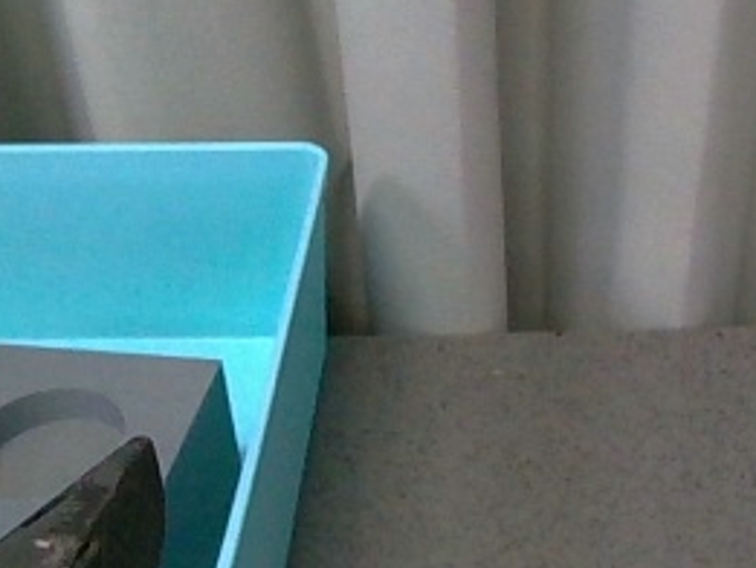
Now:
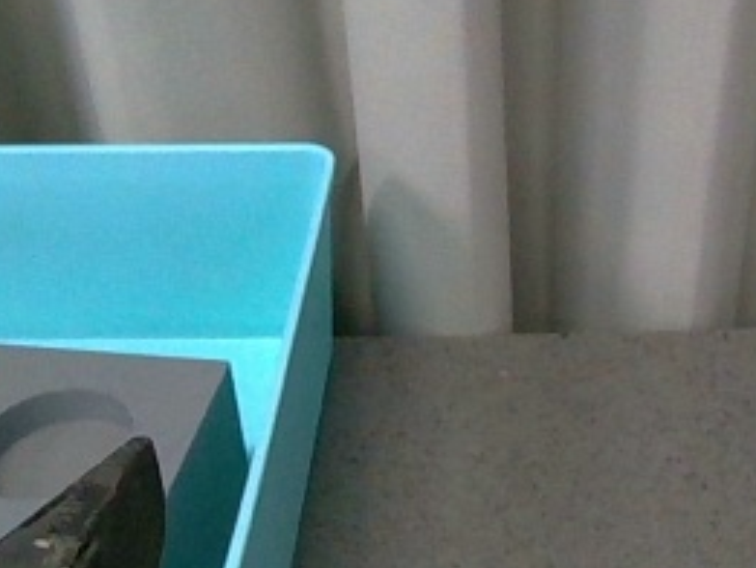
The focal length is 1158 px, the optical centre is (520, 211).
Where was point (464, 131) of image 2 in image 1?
[458, 130]
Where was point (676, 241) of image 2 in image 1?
[670, 240]
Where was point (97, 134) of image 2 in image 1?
[89, 133]
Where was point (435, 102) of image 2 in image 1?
[428, 101]
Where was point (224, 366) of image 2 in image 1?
[216, 365]
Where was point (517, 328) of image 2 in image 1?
[512, 327]
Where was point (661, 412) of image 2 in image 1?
[656, 411]
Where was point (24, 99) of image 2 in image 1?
[17, 99]
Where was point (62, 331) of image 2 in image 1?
[55, 331]
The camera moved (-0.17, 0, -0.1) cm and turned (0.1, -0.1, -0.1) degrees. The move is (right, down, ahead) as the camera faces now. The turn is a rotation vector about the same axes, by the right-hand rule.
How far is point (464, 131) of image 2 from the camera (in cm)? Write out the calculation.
Same point in image 1: (458, 130)
Lens distortion: small
Corrected for the turn = (458, 130) rotated by (-0.1, 0.1, 0.1) degrees = (460, 132)
Shift in x = 460 − 464 = -4 px, too small to triangulate
Depth ≈ 50.1 cm
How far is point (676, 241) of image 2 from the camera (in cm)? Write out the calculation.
Same point in image 1: (670, 240)
Lens distortion: small
Corrected for the turn = (670, 240) rotated by (-0.1, 0.1, 0.1) degrees = (672, 242)
Shift in x = 672 − 676 = -4 px, too small to triangulate
Depth ≈ 54.4 cm
